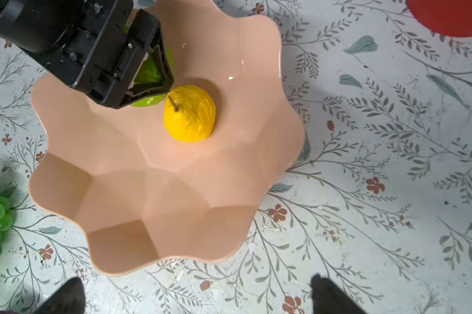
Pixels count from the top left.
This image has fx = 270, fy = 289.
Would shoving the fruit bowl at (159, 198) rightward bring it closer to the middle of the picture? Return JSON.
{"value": "yes"}
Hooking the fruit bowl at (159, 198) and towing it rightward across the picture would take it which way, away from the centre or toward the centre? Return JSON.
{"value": "toward the centre"}
